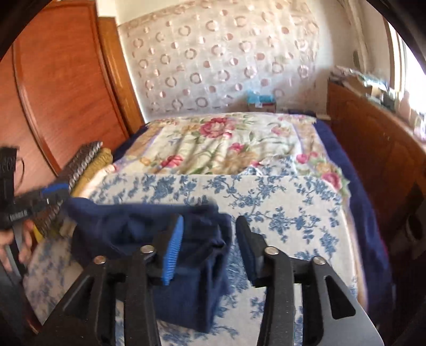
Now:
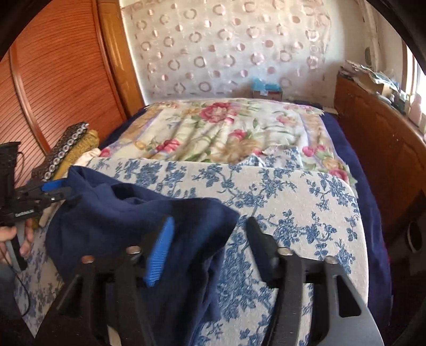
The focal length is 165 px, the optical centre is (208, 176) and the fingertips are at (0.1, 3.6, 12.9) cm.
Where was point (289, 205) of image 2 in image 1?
[281, 203]
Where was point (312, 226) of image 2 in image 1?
[300, 217]
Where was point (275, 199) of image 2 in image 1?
[269, 199]
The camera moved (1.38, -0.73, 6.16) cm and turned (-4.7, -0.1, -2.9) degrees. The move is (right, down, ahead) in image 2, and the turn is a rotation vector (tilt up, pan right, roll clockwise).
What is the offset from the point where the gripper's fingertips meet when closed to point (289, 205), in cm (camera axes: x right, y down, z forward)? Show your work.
In image 1: (281, 203)
Lens distortion: noticeable, but triangulation still works here
Without the rotation = (281, 203) rotated by (4.7, 0.1, 2.9) degrees = (279, 193)
Parallax in y = 193 - 205 = -12 px
Pixels from centre = 193 - 176 = 17 px
Depth = (focal length * move down - pixels from centre * move ahead) / parallax = (165 * (-0.73) - 17 * 6.16) / (-12) = (-120.45 - 104.72) / (-12) = -225.17 / (-12) = 18.8 cm
Right of the camera ≈ 10.3 cm
Down from the camera ≈ 3.7 cm
Offset = (right, down, depth) - fingertips = (10.3, 3.7, 18.8) - (0.1, 3.6, 12.9) = (10.2, 0.1, 5.9) cm
Between the fingers? no
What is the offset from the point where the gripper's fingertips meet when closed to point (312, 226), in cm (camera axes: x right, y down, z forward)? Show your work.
In image 1: (300, 217)
Lens distortion: noticeable, but triangulation still works here
Without the rotation = (300, 217) rotated by (4.7, 0.1, 2.9) degrees = (297, 207)
Parallax in y = 207 - 226 = -19 px
Pixels from centre = 207 - 176 = 31 px
Depth = (focal length * move down - pixels from centre * move ahead) / parallax = (165 * (-0.73) - 31 * 6.16) / (-19) = (-120.45 - 190.96) / (-19) = -311.41 / (-19) = 16.4 cm
Right of the camera ≈ 12.7 cm
Down from the camera ≈ 6.0 cm
Offset = (right, down, depth) - fingertips = (12.7, 6.0, 16.4) - (0.1, 3.6, 12.9) = (12.6, 2.4, 3.5) cm
Between the fingers? no
